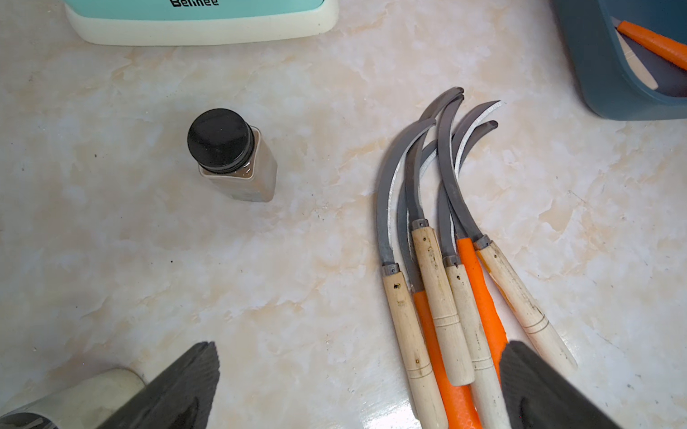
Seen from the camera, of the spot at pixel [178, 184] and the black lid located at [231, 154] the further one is the spot at pixel [178, 184].
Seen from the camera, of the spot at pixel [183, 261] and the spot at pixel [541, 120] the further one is the spot at pixel [541, 120].
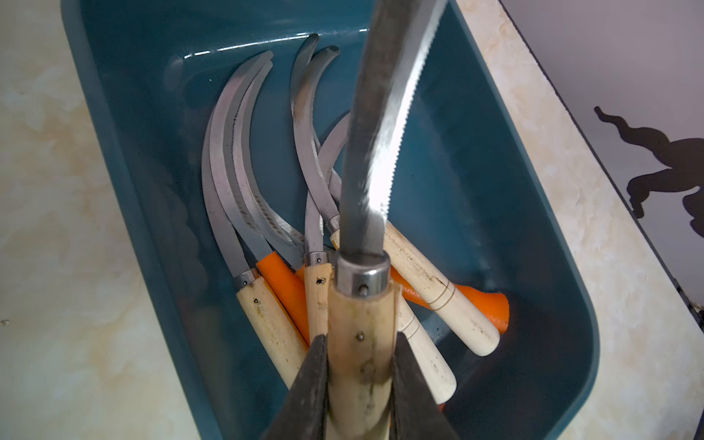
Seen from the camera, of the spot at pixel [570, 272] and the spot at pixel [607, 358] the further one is the spot at pixel [607, 358].
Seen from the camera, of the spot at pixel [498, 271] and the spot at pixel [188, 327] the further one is the spot at pixel [498, 271].
